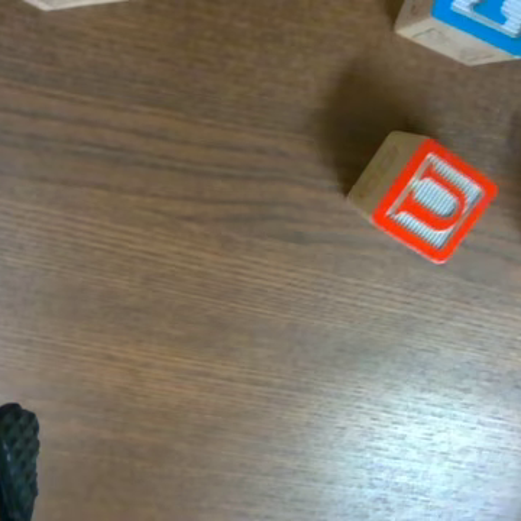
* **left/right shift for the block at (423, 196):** right: 5 centimetres
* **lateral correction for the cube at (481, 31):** right
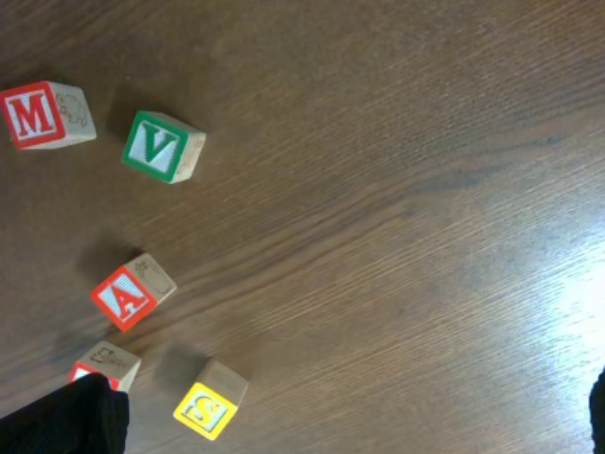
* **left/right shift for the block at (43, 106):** left: 16 centimetres
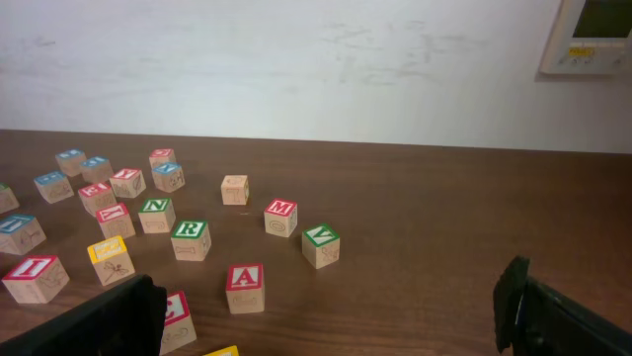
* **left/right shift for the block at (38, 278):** left: 25 centimetres
